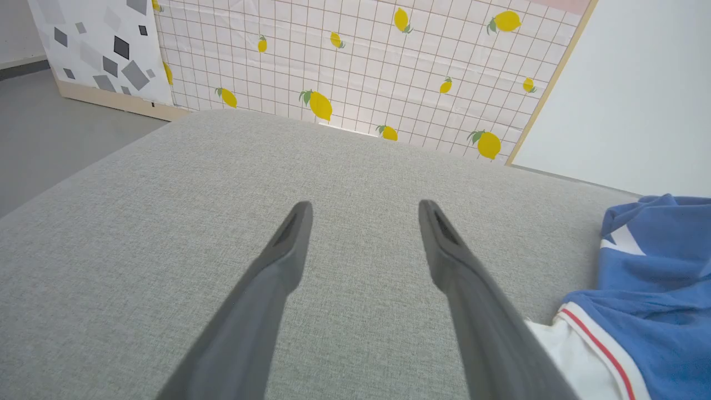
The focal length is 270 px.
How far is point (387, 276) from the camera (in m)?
0.207
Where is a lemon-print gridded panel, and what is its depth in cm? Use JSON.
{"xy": [355, 67], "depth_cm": 82.5}
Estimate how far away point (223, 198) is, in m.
0.253
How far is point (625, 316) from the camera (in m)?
0.180
